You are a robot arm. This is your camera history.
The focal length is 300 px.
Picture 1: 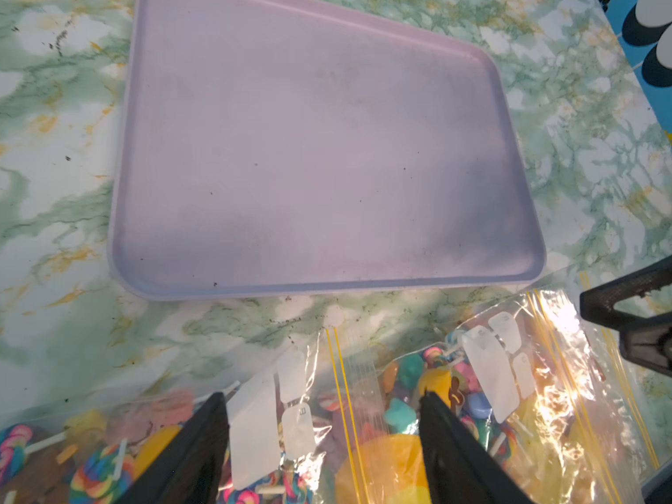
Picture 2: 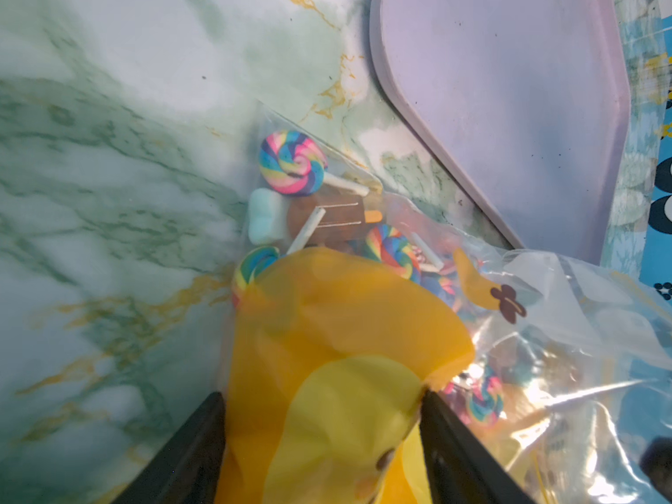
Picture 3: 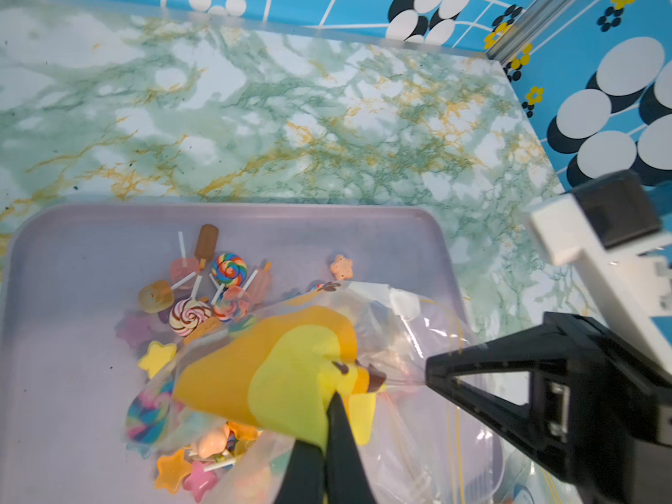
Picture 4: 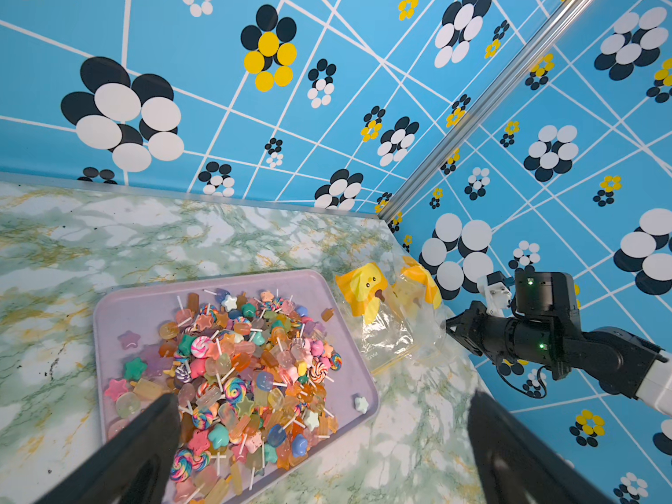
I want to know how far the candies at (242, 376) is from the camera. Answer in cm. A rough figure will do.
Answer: 38 cm.
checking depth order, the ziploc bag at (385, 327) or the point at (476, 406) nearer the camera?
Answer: The point at (476, 406).
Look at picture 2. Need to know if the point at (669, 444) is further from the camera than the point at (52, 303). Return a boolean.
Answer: True
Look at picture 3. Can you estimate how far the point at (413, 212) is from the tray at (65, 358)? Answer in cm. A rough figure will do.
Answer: 34 cm.
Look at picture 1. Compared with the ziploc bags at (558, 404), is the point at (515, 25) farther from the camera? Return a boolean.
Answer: True
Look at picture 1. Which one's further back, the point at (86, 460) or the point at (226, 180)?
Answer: The point at (226, 180).
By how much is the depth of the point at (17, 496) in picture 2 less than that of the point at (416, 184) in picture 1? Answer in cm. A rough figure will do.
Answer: 22 cm.
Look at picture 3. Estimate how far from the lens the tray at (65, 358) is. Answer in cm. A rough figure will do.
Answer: 19 cm.
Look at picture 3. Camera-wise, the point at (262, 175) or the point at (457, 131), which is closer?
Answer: The point at (262, 175).
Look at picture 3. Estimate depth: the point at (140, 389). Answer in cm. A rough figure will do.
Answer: 20 cm.
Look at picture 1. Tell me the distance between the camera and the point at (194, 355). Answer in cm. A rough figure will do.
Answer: 20 cm.
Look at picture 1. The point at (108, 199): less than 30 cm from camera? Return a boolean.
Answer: True
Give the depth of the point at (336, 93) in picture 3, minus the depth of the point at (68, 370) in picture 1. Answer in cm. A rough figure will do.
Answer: 19 cm.
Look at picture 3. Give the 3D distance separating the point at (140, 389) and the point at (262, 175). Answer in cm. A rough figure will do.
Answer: 20 cm.
